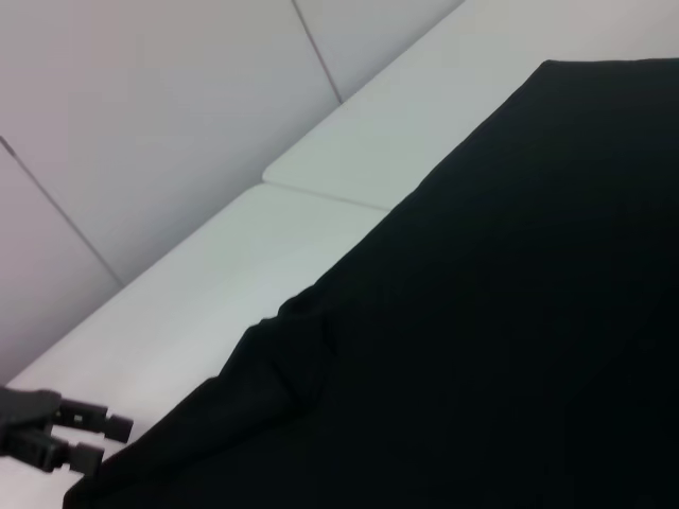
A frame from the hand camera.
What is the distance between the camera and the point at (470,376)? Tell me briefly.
Its depth is about 42.3cm.
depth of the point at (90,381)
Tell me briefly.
Depth: 63.6cm.
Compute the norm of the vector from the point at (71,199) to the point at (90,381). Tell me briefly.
Just about 23.9cm.
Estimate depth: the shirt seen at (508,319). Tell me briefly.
Around 44.7cm.
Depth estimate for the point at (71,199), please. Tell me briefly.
Estimated at 76.3cm.
